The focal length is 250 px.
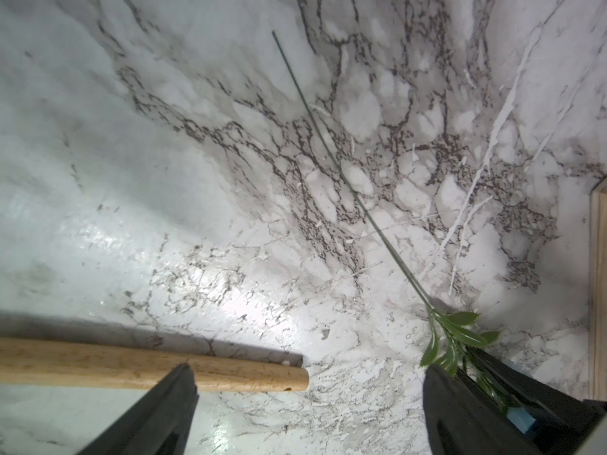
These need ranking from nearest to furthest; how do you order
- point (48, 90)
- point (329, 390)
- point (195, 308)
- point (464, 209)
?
point (48, 90) < point (195, 308) < point (464, 209) < point (329, 390)

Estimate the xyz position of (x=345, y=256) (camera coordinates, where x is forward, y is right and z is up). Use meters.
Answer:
(0.155, 0.026, -0.017)

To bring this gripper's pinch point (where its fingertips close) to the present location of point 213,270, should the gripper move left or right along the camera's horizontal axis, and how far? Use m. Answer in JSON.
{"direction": "left", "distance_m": 0.047}

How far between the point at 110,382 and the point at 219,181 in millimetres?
104

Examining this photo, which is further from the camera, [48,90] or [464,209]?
[464,209]

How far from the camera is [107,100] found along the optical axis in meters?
0.094

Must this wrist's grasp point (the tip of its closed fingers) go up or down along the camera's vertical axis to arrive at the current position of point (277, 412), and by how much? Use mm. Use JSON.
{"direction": "down", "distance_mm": 83}

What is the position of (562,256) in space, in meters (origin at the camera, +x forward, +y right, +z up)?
(0.224, 0.230, -0.024)

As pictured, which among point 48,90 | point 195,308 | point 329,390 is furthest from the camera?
point 329,390

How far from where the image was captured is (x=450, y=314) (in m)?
0.209

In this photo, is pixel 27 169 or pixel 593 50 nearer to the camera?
pixel 27 169

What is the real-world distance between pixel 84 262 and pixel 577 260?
37.2 centimetres

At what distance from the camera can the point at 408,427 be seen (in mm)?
266

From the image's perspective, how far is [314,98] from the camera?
4.48 inches

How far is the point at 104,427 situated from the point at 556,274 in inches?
14.61

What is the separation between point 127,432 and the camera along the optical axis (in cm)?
6.2

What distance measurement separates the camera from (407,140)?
0.135 m

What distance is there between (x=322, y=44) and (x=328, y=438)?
0.282 m

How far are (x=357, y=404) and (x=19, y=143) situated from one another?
0.264 m

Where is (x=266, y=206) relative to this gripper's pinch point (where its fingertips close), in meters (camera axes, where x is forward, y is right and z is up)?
(0.034, -0.018, 0.062)

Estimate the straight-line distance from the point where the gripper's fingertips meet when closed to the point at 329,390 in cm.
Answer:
13.2

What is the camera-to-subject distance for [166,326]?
0.138 meters

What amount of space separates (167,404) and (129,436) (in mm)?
15

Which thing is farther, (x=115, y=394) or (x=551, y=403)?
(x=551, y=403)

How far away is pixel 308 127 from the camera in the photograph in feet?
0.387

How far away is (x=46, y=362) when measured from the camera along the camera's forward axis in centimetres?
11.0

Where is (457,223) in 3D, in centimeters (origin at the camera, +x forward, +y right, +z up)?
(17.0, 10.4, 0.3)
